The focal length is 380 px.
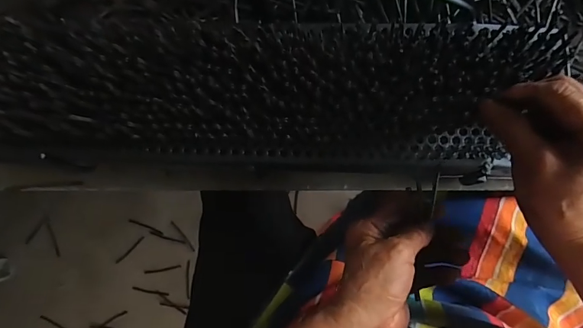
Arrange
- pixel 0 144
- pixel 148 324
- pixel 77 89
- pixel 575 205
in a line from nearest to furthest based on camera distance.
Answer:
pixel 575 205 < pixel 77 89 < pixel 0 144 < pixel 148 324

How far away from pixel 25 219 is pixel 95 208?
0.682ft

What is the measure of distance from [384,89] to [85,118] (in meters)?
0.28

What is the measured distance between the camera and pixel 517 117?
9.78 inches

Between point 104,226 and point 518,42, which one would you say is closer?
point 518,42

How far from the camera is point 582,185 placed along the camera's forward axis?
22.7 centimetres

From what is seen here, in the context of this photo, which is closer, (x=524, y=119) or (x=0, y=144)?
(x=524, y=119)

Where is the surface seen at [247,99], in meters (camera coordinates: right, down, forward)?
(-0.040, -0.060, 0.348)

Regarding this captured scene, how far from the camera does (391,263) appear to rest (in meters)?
0.27

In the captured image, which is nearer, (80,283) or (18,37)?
(18,37)

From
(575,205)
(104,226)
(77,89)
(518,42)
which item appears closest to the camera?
(575,205)

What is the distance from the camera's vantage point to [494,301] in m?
0.39

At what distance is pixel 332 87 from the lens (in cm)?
33.8

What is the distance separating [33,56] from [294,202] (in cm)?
69.5

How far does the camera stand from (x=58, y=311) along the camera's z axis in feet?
3.73

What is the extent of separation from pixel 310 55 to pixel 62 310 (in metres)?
1.17

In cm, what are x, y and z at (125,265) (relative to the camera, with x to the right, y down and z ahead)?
(-45.9, 28.1, 107.3)

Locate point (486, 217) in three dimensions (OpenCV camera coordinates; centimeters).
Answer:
(22.5, 6.1, 42.2)

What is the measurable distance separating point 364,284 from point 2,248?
118.9 centimetres

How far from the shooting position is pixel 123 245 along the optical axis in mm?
1061

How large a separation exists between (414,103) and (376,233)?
120mm

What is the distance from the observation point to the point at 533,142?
24.2 cm

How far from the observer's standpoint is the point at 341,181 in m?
0.45
